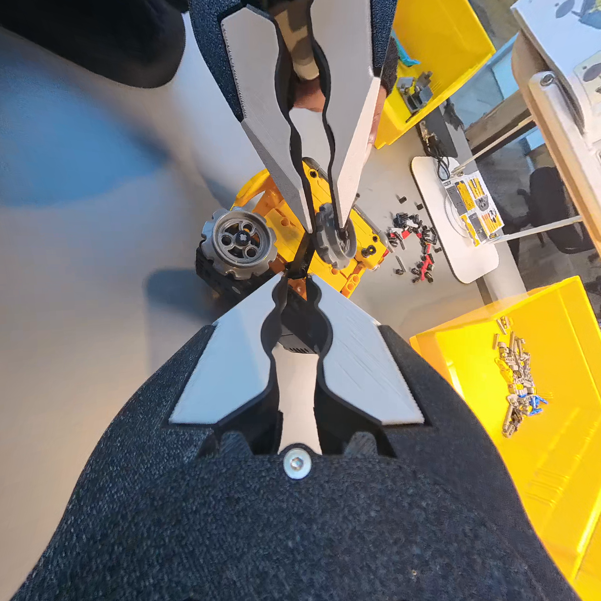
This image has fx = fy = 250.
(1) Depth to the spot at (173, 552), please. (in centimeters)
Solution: about 4.1 centimeters
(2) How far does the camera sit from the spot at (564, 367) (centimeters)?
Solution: about 40.0 centimeters
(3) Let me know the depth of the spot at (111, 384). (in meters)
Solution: about 0.174 meters
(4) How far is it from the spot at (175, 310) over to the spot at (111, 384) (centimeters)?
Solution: about 6.5 centimeters
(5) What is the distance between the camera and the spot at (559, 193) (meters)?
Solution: about 1.604 meters
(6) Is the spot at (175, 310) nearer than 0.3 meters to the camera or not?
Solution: yep
